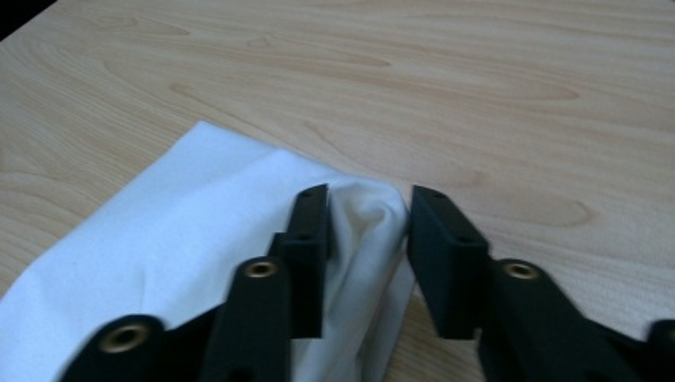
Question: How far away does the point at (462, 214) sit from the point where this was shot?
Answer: 0.084 m

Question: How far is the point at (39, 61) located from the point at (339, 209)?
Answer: 0.372 m

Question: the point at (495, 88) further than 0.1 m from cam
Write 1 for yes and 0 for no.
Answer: 1

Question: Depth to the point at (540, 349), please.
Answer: 0.049 m

